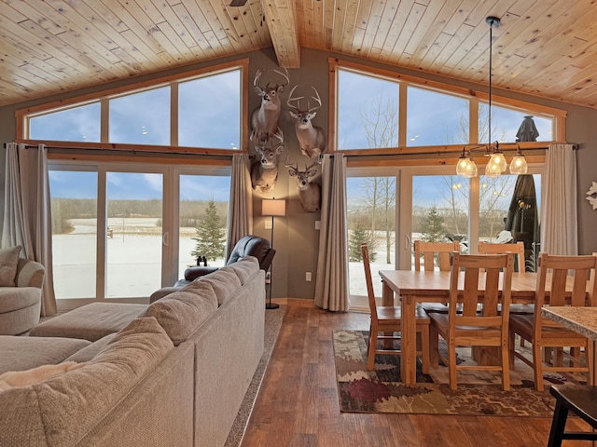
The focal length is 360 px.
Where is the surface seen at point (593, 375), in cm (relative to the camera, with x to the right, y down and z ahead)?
(159, 82, 194)

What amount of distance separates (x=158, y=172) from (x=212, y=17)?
214 centimetres

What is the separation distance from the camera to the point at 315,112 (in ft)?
16.5

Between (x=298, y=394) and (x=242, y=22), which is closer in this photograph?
(x=298, y=394)

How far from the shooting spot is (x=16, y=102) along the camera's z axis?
4.82 metres

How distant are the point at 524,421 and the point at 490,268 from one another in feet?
3.21

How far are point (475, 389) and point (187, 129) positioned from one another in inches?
181

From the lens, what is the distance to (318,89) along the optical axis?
5.10 m

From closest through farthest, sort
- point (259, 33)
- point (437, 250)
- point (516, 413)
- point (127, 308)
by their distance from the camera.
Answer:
point (516, 413) → point (127, 308) → point (437, 250) → point (259, 33)

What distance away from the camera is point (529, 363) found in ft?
8.95

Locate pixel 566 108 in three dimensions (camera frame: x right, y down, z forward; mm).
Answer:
(3267, -1404, 4391)

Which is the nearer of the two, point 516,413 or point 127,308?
point 516,413

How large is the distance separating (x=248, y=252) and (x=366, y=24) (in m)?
2.88

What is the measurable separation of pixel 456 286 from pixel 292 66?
3.85m

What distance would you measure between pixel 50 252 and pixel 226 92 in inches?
126

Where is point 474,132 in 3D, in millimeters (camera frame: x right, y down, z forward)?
(2287, -1183, 4688)

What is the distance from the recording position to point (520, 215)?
459 centimetres

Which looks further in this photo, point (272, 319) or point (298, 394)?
point (272, 319)

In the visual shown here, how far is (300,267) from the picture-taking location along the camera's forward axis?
5203mm

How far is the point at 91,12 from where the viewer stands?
3.45 m

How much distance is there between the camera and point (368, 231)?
16.6 ft

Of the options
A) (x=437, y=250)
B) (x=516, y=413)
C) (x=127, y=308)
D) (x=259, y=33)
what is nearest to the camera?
(x=516, y=413)

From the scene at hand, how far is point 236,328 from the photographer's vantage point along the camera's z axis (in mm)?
2098
